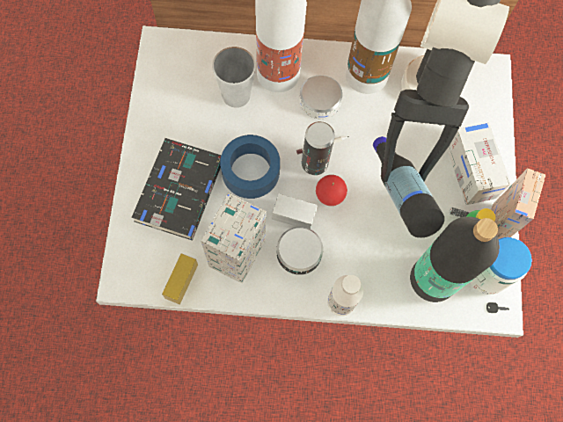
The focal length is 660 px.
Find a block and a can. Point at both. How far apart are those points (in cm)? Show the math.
Block: pixel (294, 211), depth ≈ 121.7 cm
Can: pixel (320, 97), depth ≈ 130.1 cm
Difference in the image plane ≈ 23.2 cm
Depth difference = 130.1 − 121.7 = 8.4 cm
Distance = √(difference in the image plane² + depth difference²) = √(23.2² + 8.4²) = 24.7 cm
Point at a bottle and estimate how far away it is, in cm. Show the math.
Pixel: (345, 294)
Edges: (331, 288), (358, 301)
Size in pixels = √((358 − 331)² + (301 − 288)²) = 30 px
Real size ≈ 4.9 cm
Distance = focal length × real size / size in pixels = 660 × 4.9 / 30 = 107.8 cm
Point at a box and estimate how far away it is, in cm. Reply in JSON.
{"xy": [235, 237], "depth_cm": 106.1}
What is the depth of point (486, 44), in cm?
92.4
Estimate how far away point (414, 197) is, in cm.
104.1
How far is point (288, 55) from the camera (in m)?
1.219
